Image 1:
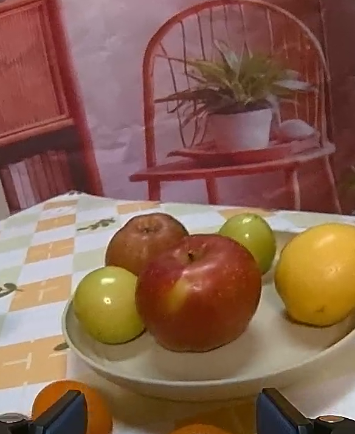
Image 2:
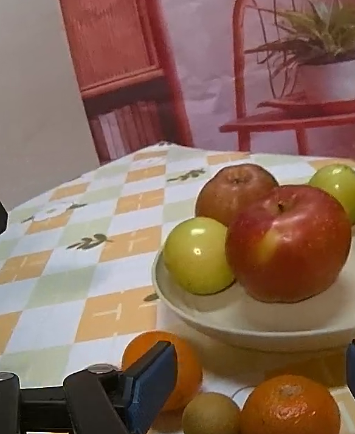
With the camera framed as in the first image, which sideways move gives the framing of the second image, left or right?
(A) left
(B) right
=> (A)
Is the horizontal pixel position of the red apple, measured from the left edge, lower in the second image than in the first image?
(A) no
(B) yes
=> (A)
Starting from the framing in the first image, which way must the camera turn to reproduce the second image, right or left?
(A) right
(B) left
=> (B)
